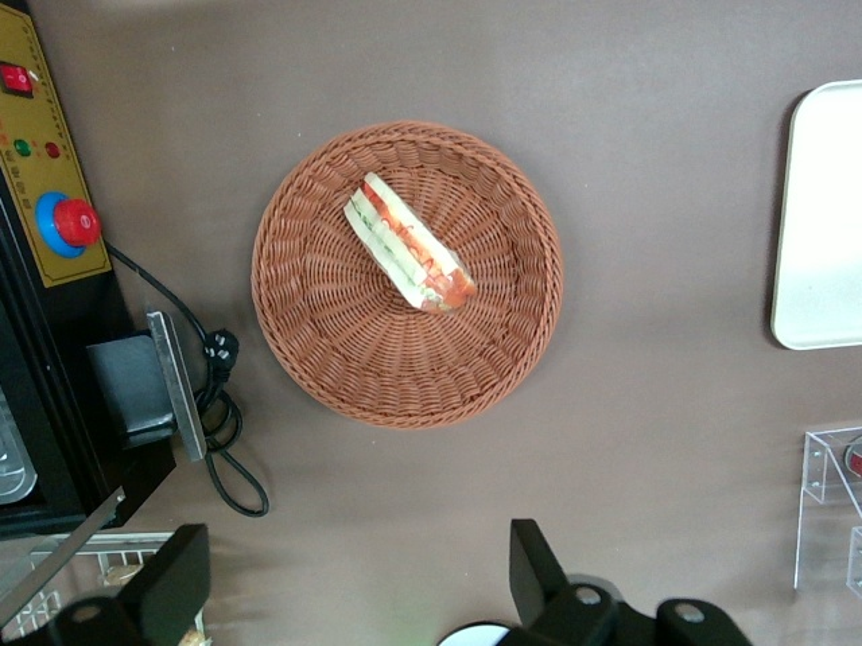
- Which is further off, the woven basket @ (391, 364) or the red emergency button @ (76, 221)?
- The woven basket is further.
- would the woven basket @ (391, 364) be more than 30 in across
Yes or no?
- No
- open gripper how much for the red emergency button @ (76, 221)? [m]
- My estimate is 0.037 m.
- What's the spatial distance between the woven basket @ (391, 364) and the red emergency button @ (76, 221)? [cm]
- ~30.2 cm
